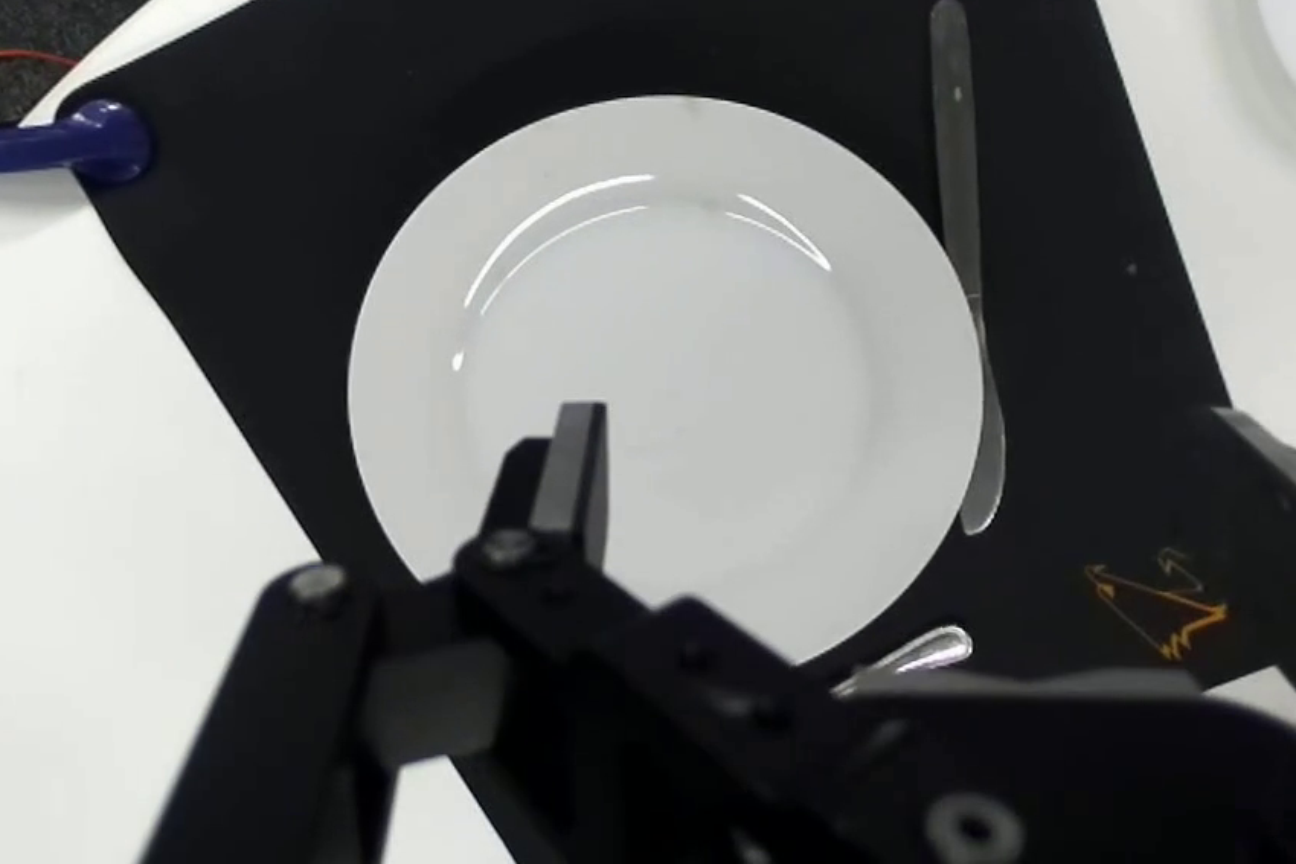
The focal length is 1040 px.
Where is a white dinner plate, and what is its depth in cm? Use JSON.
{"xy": [699, 332], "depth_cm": 41.1}
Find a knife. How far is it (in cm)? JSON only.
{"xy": [962, 211], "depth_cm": 40.2}
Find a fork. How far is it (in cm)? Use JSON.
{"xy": [932, 649], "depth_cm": 45.8}
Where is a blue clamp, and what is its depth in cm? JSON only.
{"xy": [29, 150], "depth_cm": 37.0}
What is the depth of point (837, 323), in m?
0.41
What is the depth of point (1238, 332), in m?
0.42
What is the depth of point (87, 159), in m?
0.38
